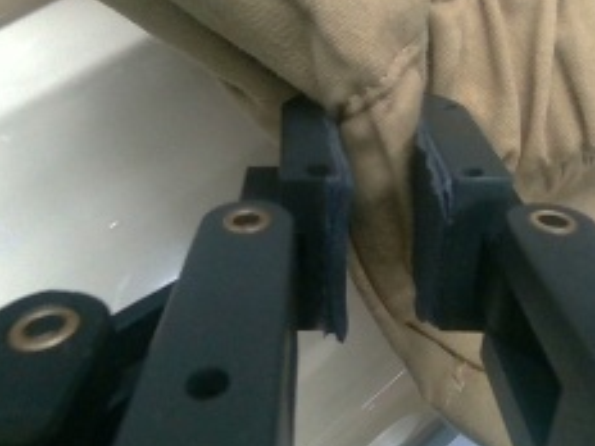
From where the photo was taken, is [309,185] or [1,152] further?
[1,152]

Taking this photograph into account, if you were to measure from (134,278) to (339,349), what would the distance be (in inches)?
3.47

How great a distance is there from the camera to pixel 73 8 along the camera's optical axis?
0.266m

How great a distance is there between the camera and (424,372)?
0.108 metres

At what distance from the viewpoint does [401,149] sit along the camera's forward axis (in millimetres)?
101

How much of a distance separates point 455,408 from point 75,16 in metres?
0.247

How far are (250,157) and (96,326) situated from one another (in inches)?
7.58

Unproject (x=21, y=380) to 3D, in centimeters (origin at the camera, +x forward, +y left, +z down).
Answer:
(5.6, 2.7, 1.5)

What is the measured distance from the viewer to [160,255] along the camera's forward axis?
23.6 centimetres

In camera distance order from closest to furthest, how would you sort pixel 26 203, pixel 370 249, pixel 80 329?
pixel 80 329, pixel 370 249, pixel 26 203

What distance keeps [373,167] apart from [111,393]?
0.059 meters

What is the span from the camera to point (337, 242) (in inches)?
3.35

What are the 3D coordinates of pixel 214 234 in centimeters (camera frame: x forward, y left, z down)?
(7.4, 1.1, 0.1)

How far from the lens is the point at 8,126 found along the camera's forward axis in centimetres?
24.4

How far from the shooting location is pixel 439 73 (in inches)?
4.52

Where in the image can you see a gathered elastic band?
(570, 39)

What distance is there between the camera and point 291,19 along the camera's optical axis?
9.7cm

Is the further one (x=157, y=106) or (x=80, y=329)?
(x=157, y=106)
